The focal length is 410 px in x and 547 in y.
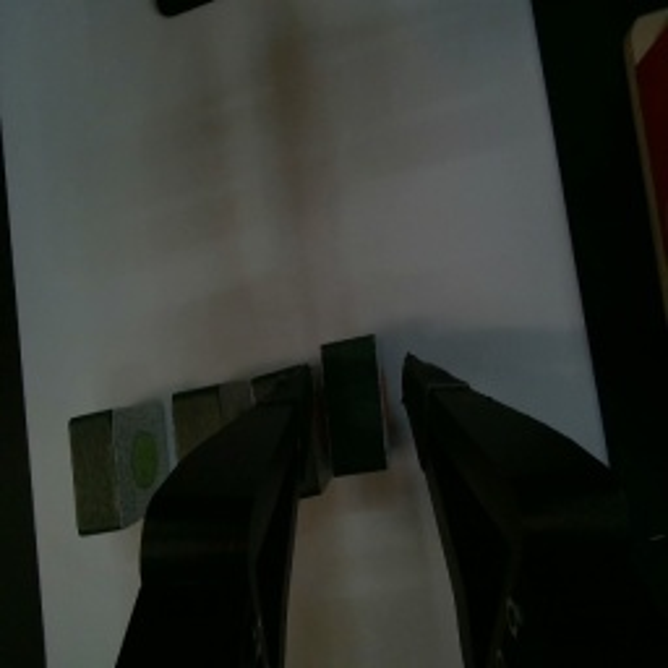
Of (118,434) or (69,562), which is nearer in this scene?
(118,434)

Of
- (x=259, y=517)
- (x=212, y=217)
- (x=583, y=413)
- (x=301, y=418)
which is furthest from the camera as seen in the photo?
(x=212, y=217)

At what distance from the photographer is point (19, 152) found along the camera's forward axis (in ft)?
0.697

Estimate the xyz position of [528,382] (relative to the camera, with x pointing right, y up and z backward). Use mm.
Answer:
(78, -14, -166)

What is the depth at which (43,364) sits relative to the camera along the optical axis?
0.205 meters

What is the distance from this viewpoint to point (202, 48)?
0.644 ft

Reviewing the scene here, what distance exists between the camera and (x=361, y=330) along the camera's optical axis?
0.178 meters

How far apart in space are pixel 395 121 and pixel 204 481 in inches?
5.71

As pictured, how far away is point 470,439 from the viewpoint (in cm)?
9.1

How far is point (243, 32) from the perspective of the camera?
193 mm

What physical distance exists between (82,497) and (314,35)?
0.178 m

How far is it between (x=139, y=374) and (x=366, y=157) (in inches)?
5.17

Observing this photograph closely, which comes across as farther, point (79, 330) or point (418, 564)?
point (79, 330)

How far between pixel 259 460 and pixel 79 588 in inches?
6.72

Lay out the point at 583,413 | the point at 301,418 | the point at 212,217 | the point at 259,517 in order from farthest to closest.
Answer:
1. the point at 212,217
2. the point at 583,413
3. the point at 301,418
4. the point at 259,517

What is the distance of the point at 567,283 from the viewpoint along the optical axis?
16.5 centimetres

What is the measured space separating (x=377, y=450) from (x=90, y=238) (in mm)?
165

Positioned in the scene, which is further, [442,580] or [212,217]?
[212,217]

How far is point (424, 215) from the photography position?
0.575 feet

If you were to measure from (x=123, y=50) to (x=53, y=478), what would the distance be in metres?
0.165

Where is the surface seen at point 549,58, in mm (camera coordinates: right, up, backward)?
(89, 87, -170)

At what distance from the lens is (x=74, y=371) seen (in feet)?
0.662

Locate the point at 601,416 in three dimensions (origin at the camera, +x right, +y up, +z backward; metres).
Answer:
(0.105, -0.024, -0.161)
